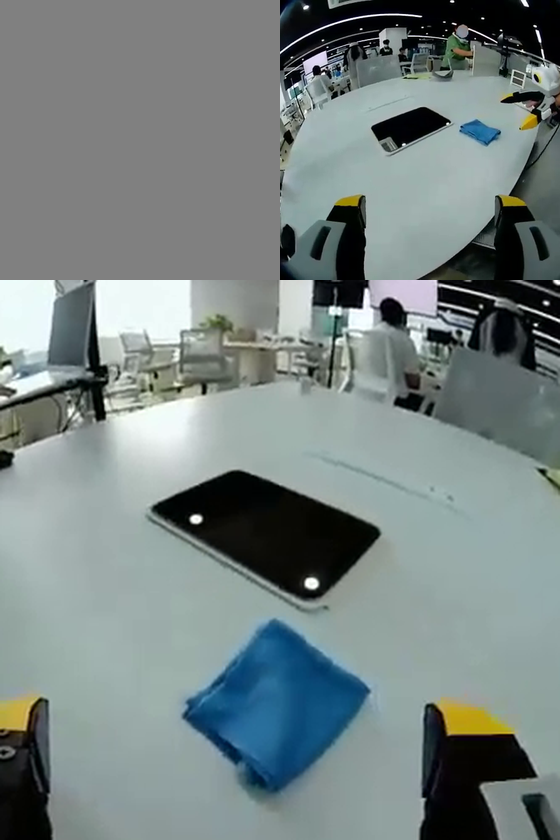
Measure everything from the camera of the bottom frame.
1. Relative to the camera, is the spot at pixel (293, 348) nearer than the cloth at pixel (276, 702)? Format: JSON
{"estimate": false}
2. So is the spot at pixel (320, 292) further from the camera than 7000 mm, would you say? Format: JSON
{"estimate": false}
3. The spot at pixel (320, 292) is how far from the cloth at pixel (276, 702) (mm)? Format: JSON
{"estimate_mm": 4679}
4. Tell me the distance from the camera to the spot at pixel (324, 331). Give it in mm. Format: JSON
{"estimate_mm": 4163}
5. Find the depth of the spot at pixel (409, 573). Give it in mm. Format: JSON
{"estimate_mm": 360}
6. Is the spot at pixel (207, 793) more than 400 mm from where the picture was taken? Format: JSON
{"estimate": false}
